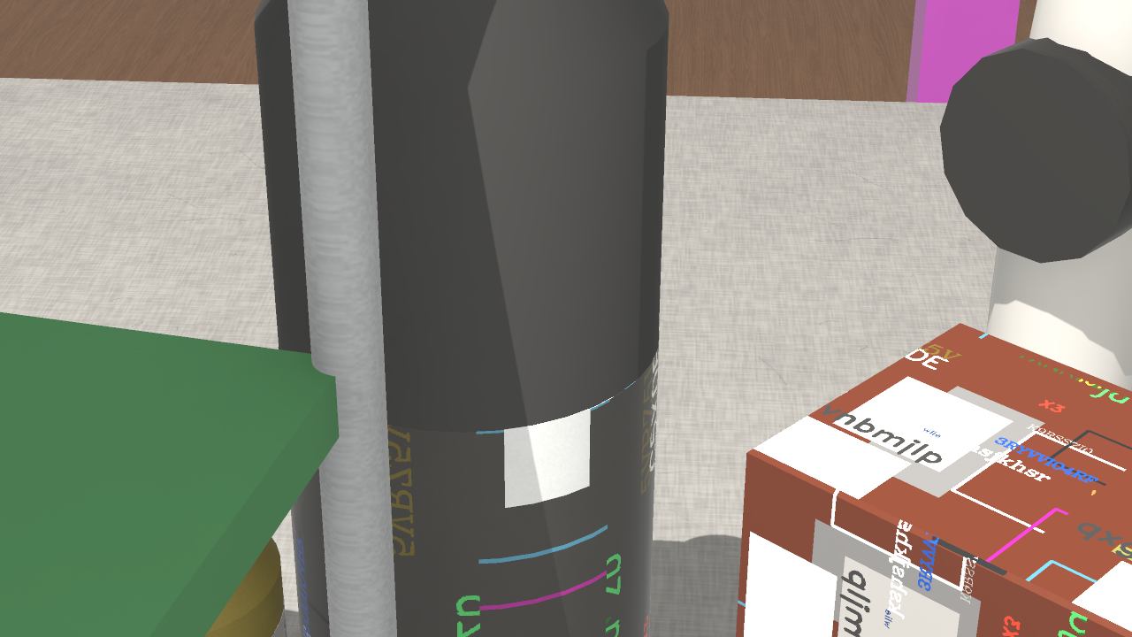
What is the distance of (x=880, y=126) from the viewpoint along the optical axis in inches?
37.60

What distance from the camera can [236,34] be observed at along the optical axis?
10.567ft

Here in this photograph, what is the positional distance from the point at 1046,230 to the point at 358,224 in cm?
27.6

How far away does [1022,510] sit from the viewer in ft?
0.998

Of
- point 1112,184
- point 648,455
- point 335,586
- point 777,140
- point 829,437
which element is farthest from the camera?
point 777,140

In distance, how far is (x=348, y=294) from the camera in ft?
1.171

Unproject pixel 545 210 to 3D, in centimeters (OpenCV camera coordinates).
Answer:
(-0.4, -2.2, 38.6)

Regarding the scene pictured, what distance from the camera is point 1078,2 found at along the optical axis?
0.540 metres

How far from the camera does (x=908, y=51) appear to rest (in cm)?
316.3

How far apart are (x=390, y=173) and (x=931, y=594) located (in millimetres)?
141

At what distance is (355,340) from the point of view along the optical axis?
14.25 inches

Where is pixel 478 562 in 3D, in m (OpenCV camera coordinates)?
(-0.019, 0.054, 0.423)

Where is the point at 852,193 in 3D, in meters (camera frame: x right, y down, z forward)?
(0.133, -0.058, 0.885)

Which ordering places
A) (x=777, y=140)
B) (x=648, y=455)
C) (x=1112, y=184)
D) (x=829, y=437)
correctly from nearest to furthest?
(x=829, y=437)
(x=648, y=455)
(x=1112, y=184)
(x=777, y=140)

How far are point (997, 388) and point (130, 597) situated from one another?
0.499ft

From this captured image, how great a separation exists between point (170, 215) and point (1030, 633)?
2.065 feet

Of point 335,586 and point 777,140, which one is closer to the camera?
point 335,586

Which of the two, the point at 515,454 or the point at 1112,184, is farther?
the point at 1112,184

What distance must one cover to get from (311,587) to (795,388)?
31.7cm

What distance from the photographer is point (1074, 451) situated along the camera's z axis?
0.319 meters

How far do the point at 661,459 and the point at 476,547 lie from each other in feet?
0.885

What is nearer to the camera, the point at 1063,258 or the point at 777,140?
the point at 1063,258

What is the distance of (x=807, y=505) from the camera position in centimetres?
31.4
